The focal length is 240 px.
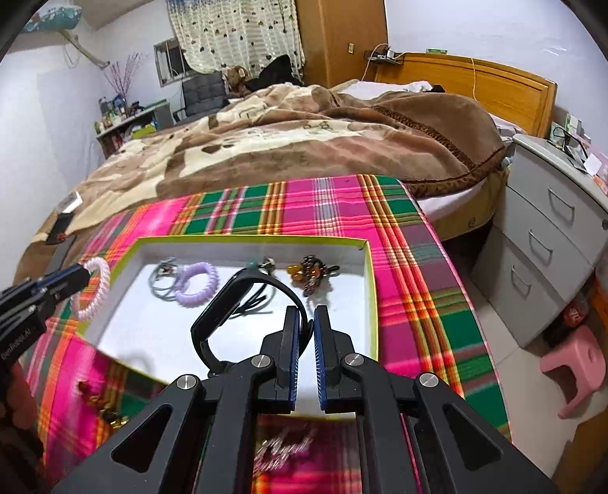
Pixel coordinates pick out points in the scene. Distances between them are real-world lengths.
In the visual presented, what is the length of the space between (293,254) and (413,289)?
0.121m

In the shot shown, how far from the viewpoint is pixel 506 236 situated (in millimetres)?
561

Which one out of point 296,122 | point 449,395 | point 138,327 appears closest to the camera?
point 449,395

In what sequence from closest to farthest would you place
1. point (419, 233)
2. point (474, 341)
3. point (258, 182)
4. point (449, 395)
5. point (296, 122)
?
point (449, 395)
point (474, 341)
point (419, 233)
point (258, 182)
point (296, 122)

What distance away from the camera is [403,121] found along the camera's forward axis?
716 millimetres

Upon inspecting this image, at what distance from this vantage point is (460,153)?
1.767 ft

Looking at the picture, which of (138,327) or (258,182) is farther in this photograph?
(258,182)

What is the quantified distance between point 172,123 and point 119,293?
8.159ft

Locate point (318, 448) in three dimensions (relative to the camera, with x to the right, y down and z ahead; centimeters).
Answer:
(1.0, 13.2, 11.7)

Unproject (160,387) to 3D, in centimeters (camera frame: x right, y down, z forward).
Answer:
(-12.1, 11.8, 15.1)

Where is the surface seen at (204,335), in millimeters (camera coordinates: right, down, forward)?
(-52, 47, 113)

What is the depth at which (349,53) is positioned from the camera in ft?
4.642

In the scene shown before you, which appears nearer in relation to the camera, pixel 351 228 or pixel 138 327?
pixel 138 327

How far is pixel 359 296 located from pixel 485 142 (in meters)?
0.651

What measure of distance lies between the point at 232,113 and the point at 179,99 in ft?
4.997

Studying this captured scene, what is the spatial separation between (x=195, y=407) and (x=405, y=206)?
32.0 centimetres

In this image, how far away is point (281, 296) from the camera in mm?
213

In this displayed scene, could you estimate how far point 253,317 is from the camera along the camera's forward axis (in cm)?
19.9

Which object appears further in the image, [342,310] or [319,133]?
[319,133]

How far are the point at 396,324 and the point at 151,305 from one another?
0.799 feet

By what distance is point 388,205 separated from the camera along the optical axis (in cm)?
31.1

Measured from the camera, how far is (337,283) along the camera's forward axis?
21.9cm

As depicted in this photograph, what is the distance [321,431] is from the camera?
126mm
